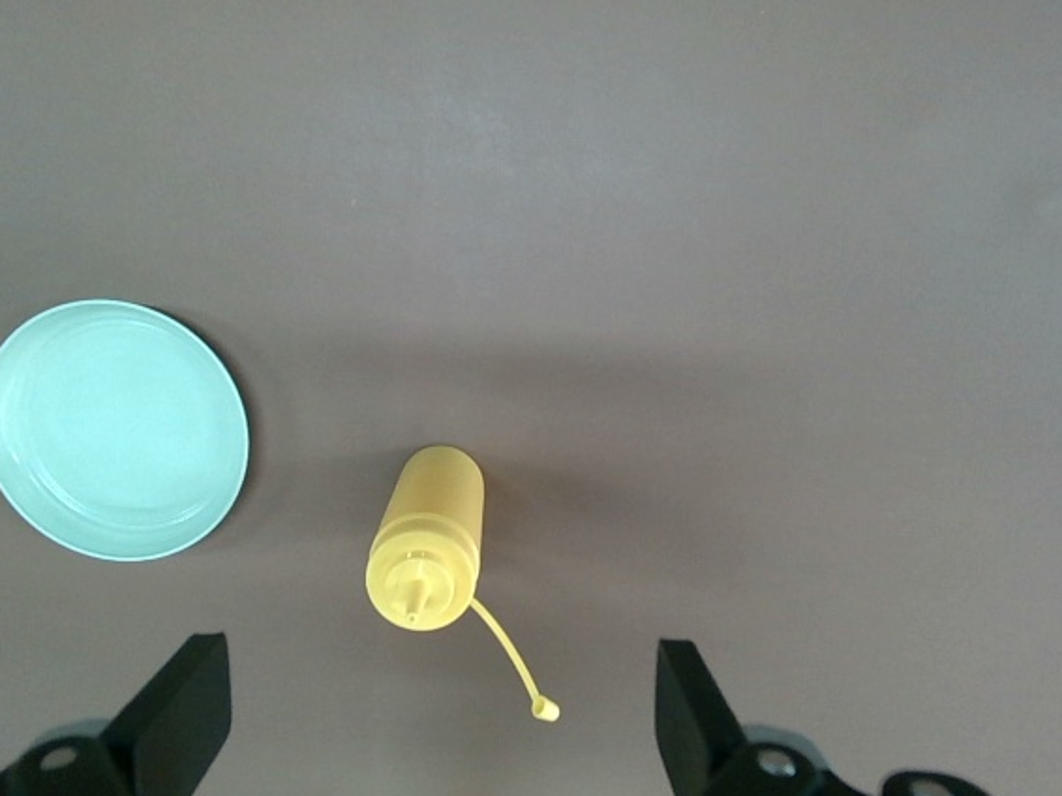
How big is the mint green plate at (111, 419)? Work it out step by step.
Physical size ≈ 19.8 cm
Edges: (15, 331), (211, 528)
Apparent size = √((211 - 15)² + (528 - 331)²) = 278 px
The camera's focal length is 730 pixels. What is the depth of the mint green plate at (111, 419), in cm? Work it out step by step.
Depth = focal length × physical size / apparent size = 730 × 19.8 / 278 = 52.0 cm
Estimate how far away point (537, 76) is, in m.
0.502
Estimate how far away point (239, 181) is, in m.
0.517
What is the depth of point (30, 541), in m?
0.575
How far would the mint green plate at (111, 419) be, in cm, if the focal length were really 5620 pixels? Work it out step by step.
Depth = focal length × physical size / apparent size = 5620 × 19.8 / 278 = 400.3 cm
